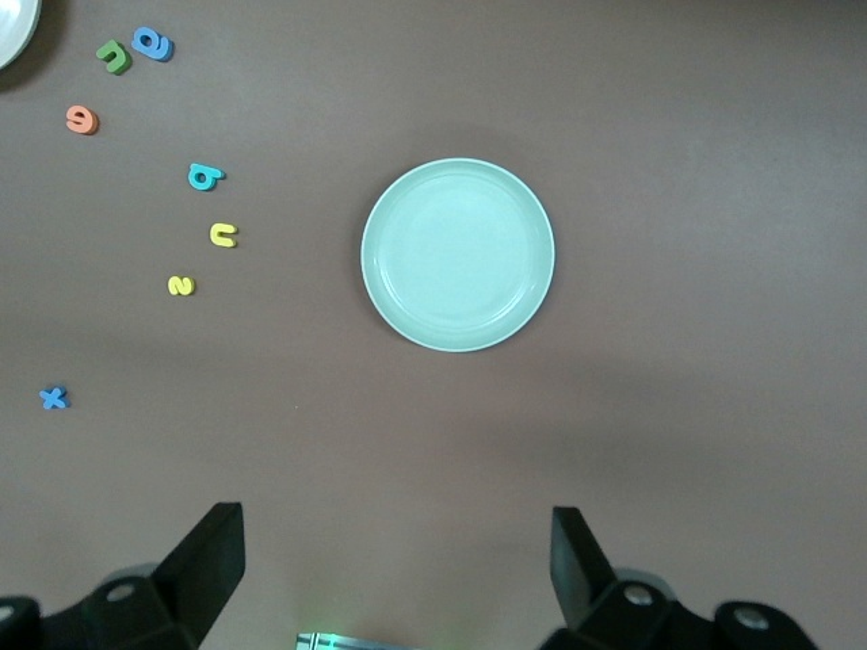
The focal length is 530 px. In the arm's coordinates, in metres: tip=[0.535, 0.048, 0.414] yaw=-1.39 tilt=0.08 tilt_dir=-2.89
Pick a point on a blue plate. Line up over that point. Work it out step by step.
Blue plate: pixel (458, 237)
Spot straight below the gripper: (420, 306)
Error right in the image ≈ 0.041 m
Error up in the image ≈ 0.073 m
Image right, in the arm's axes = (cos(yaw), sin(yaw)) = (cos(-1.39), sin(-1.39)) = (0.180, -0.984)
Image up, in the arm's axes = (-sin(yaw), cos(yaw)) = (0.984, 0.180)
Move = error right · image right + error up · image up = 0.041 · (0.180, -0.984) + 0.073 · (0.984, 0.180) = (0.079, -0.027) m
New position = tip + move = (0.535, 0.048) + (0.079, -0.027) = (0.614, 0.021) m
Distance to move = √(0.079² + (-0.027)²) = 0.083 m
Lined up to begin with (within 0.02 m)? 0.083 ≥ 0.02, so no
